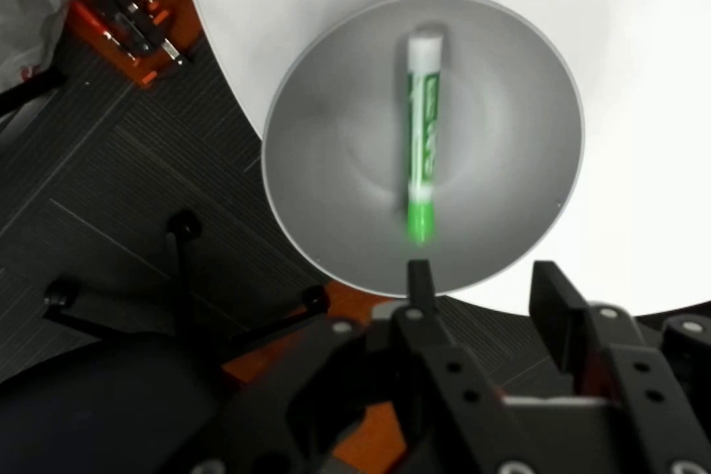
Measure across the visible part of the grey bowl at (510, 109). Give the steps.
Actual size ≈ 17.4 cm
Edges: (263, 148), (581, 148)
Apparent size = 581 - 263 = 318 px
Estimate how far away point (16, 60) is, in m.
0.814
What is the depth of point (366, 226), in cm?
32.9
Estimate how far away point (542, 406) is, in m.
0.095
